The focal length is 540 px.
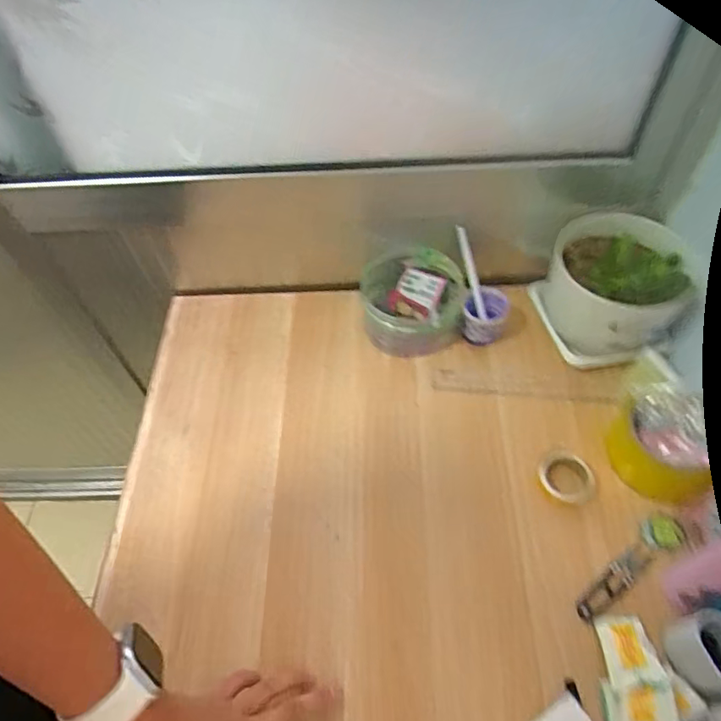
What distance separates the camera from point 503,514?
0.52m

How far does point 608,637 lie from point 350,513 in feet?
0.81

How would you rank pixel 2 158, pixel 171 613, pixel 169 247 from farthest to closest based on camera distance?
pixel 169 247 > pixel 2 158 > pixel 171 613

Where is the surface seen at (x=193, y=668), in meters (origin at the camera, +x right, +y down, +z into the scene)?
(-0.144, 0.266, 0.464)

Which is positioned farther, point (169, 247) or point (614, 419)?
point (169, 247)

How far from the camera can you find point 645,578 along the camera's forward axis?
0.49m

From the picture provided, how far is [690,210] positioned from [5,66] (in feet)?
2.27

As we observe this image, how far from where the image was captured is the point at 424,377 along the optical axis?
620 millimetres

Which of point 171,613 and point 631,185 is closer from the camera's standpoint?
point 171,613

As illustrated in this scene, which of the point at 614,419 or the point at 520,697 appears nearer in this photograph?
the point at 520,697

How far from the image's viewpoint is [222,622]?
0.49 meters

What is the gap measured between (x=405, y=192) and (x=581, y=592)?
43.6cm

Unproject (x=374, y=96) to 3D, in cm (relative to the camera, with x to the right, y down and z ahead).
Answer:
(1.5, -28.2, 57.5)

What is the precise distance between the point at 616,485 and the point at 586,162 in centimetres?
33.4

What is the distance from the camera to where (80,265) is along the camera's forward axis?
656 mm

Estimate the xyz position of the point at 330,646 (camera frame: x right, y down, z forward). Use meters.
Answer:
(-0.026, 0.251, 0.472)

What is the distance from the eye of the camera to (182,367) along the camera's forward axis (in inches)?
25.99

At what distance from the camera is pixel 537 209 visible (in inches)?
24.48

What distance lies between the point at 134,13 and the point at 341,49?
174mm

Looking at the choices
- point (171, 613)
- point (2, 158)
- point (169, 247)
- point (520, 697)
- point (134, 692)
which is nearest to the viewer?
point (134, 692)

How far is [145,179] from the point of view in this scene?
1.853 ft

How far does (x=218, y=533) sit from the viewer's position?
1.753 feet

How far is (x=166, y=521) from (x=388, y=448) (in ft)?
0.78
